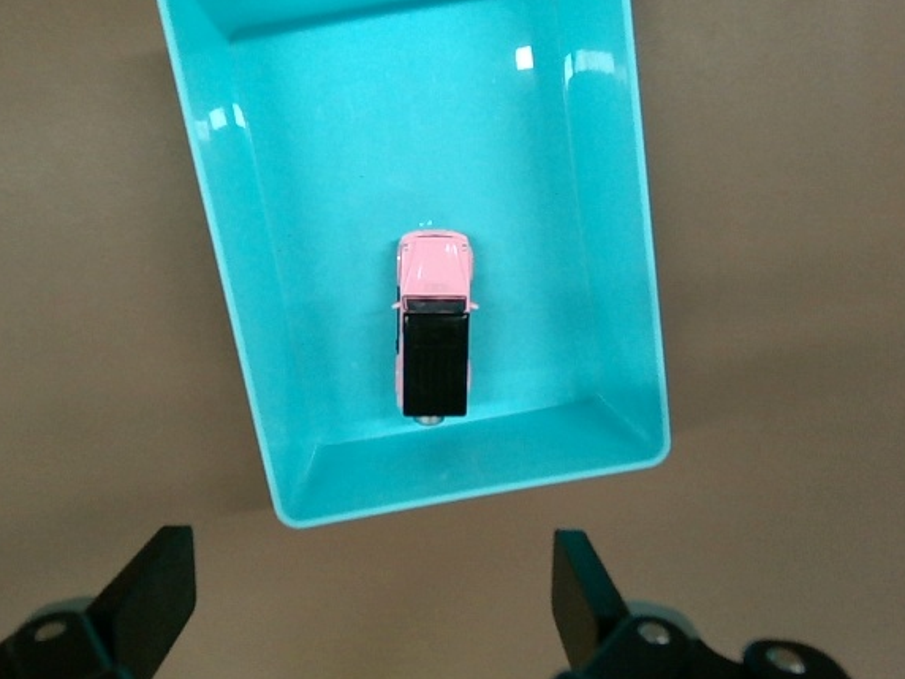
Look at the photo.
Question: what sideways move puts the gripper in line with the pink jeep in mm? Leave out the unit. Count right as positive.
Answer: 23

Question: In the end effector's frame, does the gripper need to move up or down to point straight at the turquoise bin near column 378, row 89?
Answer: up

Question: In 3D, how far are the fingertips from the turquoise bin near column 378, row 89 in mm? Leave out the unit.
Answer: 328

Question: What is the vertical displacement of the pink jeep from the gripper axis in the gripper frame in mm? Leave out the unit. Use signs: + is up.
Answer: 43

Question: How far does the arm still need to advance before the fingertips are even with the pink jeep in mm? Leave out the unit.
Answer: 242

